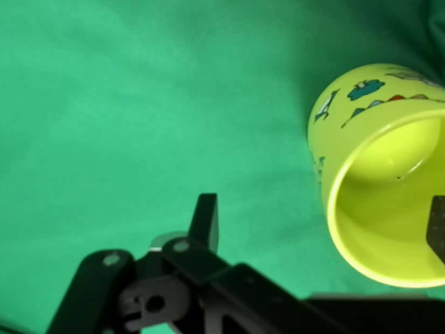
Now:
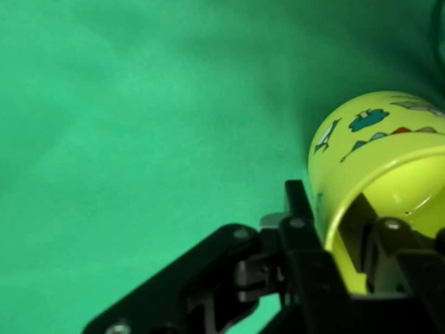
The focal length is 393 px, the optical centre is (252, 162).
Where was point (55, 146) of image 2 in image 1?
[66, 116]
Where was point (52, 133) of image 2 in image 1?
[62, 103]
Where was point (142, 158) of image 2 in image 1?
[149, 128]
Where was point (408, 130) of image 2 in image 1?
[403, 97]
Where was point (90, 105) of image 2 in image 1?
[99, 76]
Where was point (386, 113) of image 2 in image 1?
[382, 83]
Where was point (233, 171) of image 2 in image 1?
[235, 140]
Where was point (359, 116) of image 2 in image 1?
[357, 86]
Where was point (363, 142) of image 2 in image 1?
[362, 109]
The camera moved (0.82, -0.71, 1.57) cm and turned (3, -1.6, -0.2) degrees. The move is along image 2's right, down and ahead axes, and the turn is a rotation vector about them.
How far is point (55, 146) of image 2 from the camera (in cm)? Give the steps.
In image 1: (66, 116)
Lens distortion: small
Corrected for the turn = (66, 116) rotated by (-3, 1.6, 0.2) degrees = (80, 137)
Shift in x = 80 - 55 = 25 px
Pixels from centre = 80 - 252 = -172 px
Depth = (focal length * move right - pixels from centre * move ahead) / shift = (393 * 0.82 - (-172) * 1.57) / 25 = (322.26 - (-270.04)) / 25 = 592.3 / 25 = 23.7 cm
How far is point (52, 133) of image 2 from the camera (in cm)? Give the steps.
In image 1: (62, 103)
Lens distortion: small
Corrected for the turn = (62, 103) rotated by (-3, 1.6, 0.2) degrees = (77, 124)
Shift in x = 77 - 52 = 25 px
Pixels from centre = 77 - 252 = -175 px
Depth = (focal length * move right - pixels from centre * move ahead) / shift = (393 * 0.82 - (-175) * 1.57) / 25 = (322.26 - (-274.75)) / 25 = 597.01 / 25 = 23.9 cm
